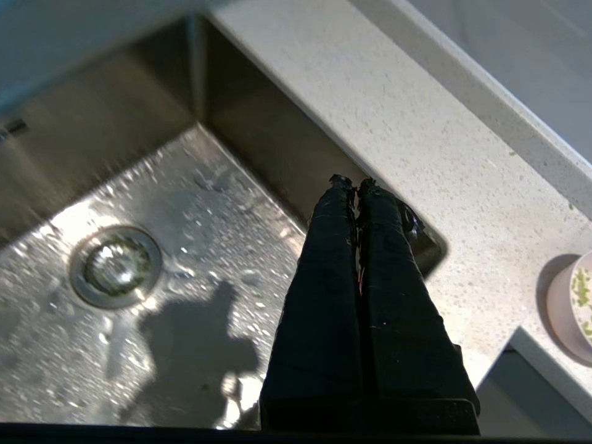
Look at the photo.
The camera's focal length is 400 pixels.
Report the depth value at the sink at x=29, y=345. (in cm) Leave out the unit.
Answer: 50.8
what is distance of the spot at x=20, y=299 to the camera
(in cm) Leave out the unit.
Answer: 52.0
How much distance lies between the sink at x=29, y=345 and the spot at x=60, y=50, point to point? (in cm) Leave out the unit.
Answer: 35.3
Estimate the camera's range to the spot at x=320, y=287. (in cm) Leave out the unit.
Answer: 9.2
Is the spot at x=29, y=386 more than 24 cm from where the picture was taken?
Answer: Yes
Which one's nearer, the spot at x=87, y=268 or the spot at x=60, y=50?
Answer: spot at x=60, y=50
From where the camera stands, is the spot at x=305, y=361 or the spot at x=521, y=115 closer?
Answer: spot at x=305, y=361
